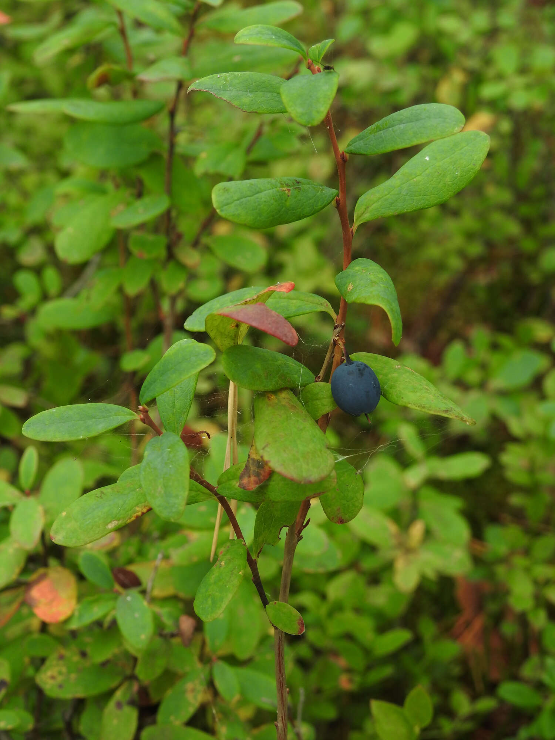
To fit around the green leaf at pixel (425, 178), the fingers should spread 0.3 inches.
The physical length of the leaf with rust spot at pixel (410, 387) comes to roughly 0.8 inches.
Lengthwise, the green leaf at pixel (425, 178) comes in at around 1.0 inches.
